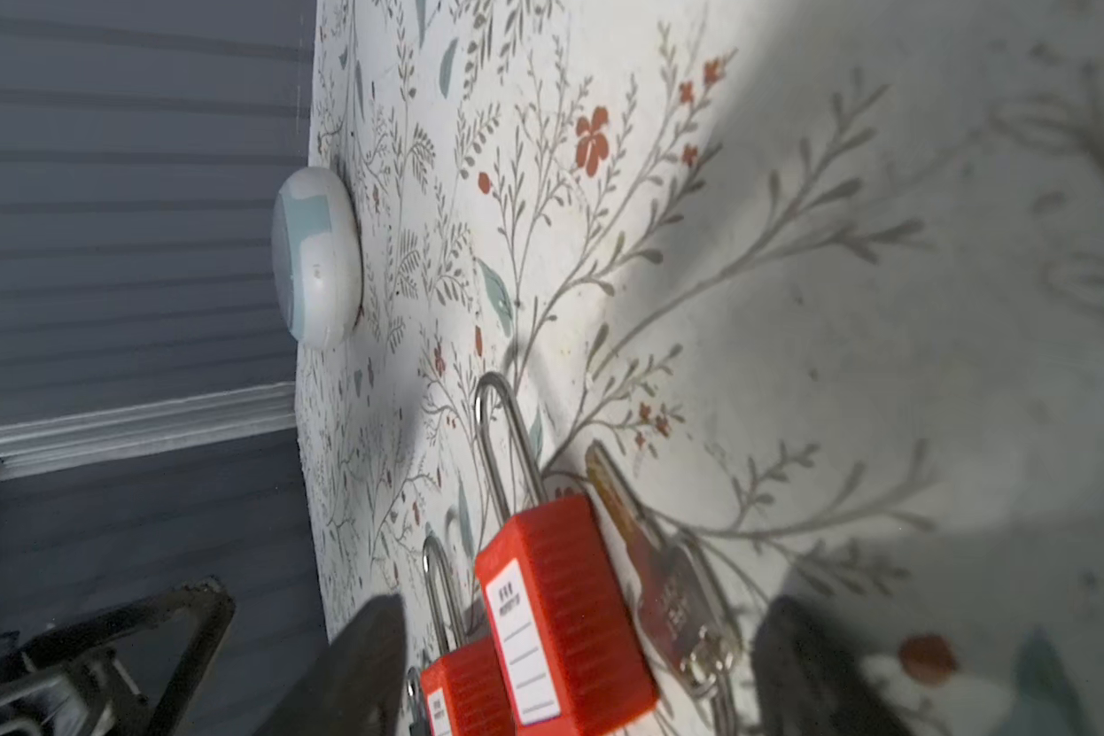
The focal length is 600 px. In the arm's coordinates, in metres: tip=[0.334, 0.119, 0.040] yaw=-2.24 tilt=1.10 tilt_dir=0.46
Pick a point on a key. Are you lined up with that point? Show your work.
Key: at (687, 623)
Spot straight below the gripper: (715, 577)
Error right in the picture ≈ -0.008 m
Error up in the picture ≈ -0.013 m
Picture right, in the arm's axes = (cos(yaw), sin(yaw)) = (cos(-2.24), sin(-2.24)) = (-0.620, -0.784)
Picture up, in the arm's axes = (-sin(yaw), cos(yaw)) = (0.784, -0.620)
Move = error right * picture right + error up * picture up = -0.008 * (-0.620, -0.784) + (-0.013) * (0.784, -0.620) = (-0.005, 0.014) m
Goal = tip + move = (0.334, 0.119) + (-0.005, 0.014) = (0.329, 0.133) m
Distance to move = sqrt((-0.005)^2 + 0.014^2) = 0.015 m
Lined up (within 0.02 m)? 0.015 < 0.02, so yes
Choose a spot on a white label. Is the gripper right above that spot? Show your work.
White label: at (509, 600)
Spot straight below the gripper: (715, 577)
Error right in the picture ≈ -0.050 m
Error up in the picture ≈ -0.023 m
Picture right, in the arm's axes = (cos(yaw), sin(yaw)) = (cos(-2.24), sin(-2.24)) = (-0.620, -0.784)
Picture up, in the arm's axes = (-sin(yaw), cos(yaw)) = (0.784, -0.620)
Move = error right * picture right + error up * picture up = -0.050 * (-0.620, -0.784) + (-0.023) * (0.784, -0.620) = (0.013, 0.053) m
Goal = tip + move = (0.334, 0.119) + (0.013, 0.053) = (0.347, 0.172) m
Distance to move = sqrt(0.013^2 + 0.053^2) = 0.055 m
Lined up (within 0.02 m)? 0.055 >= 0.02, so no
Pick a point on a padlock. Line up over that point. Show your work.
Padlock: at (580, 685)
Spot straight below the gripper: (715, 577)
Error right in the picture ≈ -0.023 m
Error up in the picture ≈ -0.029 m
Picture right, in the arm's axes = (cos(yaw), sin(yaw)) = (cos(-2.24), sin(-2.24)) = (-0.620, -0.784)
Picture up, in the arm's axes = (-sin(yaw), cos(yaw)) = (0.784, -0.620)
Move = error right * picture right + error up * picture up = -0.023 * (-0.620, -0.784) + (-0.029) * (0.784, -0.620) = (-0.008, 0.036) m
Goal = tip + move = (0.334, 0.119) + (-0.008, 0.036) = (0.326, 0.155) m
Distance to move = sqrt((-0.008)^2 + 0.036^2) = 0.037 m
Lined up to begin with (within 0.02 m)? 0.037 >= 0.02, so no
